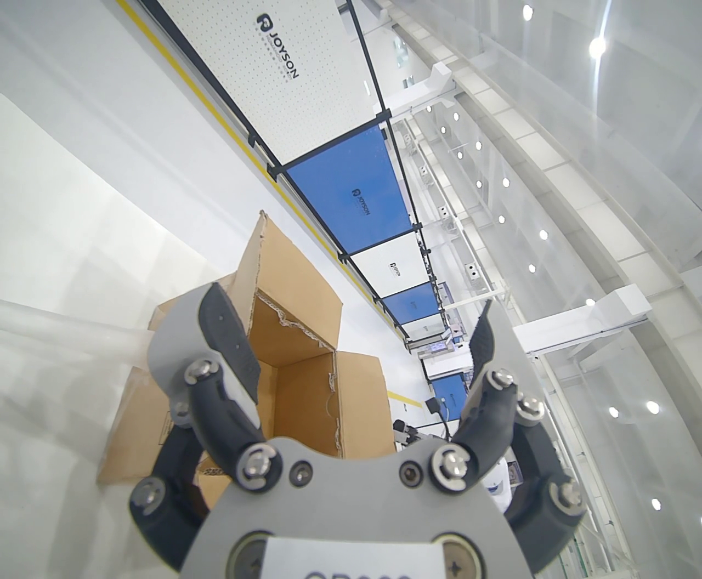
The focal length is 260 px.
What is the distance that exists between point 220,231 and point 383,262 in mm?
2217

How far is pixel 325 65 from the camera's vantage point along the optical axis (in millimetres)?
1666

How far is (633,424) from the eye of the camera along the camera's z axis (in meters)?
4.191

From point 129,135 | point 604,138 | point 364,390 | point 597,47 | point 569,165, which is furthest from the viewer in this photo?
point 569,165

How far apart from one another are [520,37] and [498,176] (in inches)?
97.65

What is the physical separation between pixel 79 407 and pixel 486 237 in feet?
23.566

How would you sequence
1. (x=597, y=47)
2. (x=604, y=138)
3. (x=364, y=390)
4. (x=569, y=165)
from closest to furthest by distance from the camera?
(x=364, y=390), (x=597, y=47), (x=604, y=138), (x=569, y=165)

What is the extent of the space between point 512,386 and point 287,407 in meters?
0.568

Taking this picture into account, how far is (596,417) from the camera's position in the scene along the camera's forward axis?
5.033m

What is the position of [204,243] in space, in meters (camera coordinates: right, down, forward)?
(-0.761, -0.237, 1.300)

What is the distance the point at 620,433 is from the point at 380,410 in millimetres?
6749

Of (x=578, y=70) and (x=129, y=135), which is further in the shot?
(x=578, y=70)

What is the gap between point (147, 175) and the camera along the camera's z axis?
1.106m

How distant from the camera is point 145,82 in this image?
1.235 m

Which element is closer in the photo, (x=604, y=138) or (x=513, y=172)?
(x=604, y=138)

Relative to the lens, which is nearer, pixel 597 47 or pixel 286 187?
pixel 286 187

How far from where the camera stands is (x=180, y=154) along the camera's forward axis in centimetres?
131.4

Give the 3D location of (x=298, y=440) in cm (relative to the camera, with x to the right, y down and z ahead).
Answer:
(-11.3, 30.0, 51.3)

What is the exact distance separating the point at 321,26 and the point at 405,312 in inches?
145.26

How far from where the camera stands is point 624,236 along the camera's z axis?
4037 millimetres

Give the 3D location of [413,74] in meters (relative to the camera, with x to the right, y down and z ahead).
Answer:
(1.307, -4.885, 5.717)

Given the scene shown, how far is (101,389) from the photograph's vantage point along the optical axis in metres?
0.302

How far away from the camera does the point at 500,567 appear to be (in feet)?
0.146
